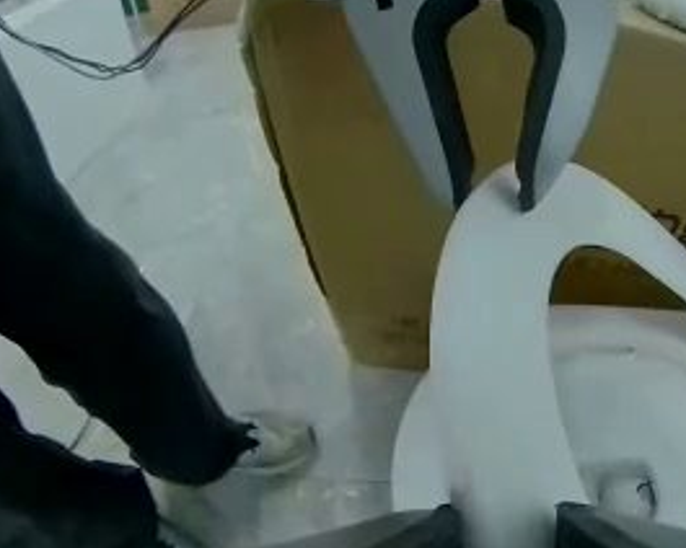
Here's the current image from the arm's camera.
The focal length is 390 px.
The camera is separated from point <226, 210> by 1157 millimeters.
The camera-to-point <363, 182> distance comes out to 417 millimeters.
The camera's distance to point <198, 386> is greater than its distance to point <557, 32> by 428 millimeters.
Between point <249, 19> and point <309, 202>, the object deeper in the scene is point <309, 202>.
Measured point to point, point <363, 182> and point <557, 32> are 305 millimeters apart.
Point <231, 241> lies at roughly 1070 millimeters from the camera.
